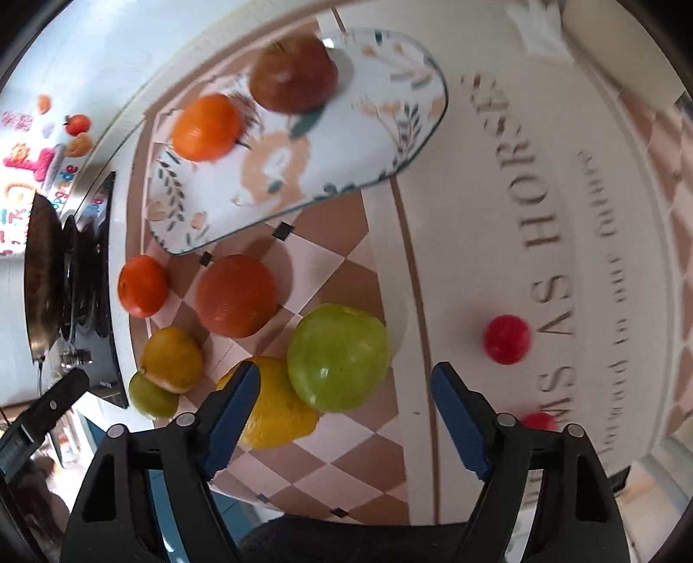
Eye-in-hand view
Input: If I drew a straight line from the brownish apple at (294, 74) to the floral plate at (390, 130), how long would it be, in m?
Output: 0.074 m
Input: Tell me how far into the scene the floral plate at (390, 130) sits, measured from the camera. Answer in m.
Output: 0.151 m
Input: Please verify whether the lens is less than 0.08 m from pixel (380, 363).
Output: No
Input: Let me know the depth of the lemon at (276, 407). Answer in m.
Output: 0.138 m
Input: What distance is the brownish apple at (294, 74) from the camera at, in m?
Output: 0.123 m
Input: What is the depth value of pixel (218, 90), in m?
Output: 0.217 m
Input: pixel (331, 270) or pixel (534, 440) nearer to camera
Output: Pixel (534, 440)
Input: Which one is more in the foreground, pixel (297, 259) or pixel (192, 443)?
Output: Pixel (192, 443)
